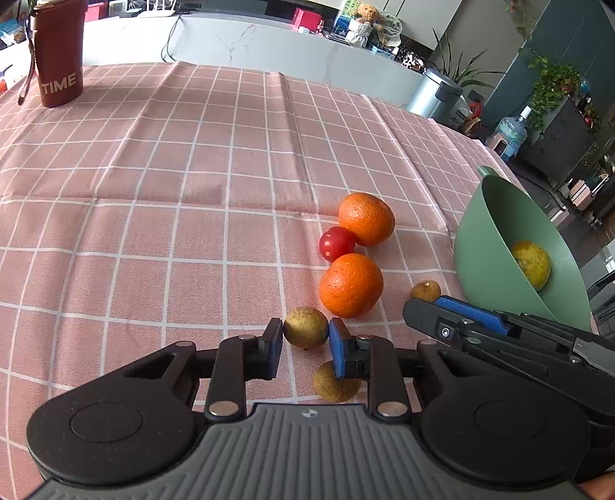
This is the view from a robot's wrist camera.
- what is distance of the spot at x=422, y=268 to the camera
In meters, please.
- 0.251 meters
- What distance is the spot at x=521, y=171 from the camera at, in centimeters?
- 212.2 centimeters
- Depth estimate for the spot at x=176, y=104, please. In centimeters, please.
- 28.7 centimeters
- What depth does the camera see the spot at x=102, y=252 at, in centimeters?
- 16.3 centimeters
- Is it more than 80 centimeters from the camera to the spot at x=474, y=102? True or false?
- true
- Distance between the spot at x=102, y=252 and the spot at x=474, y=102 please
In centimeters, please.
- 264.3 centimeters
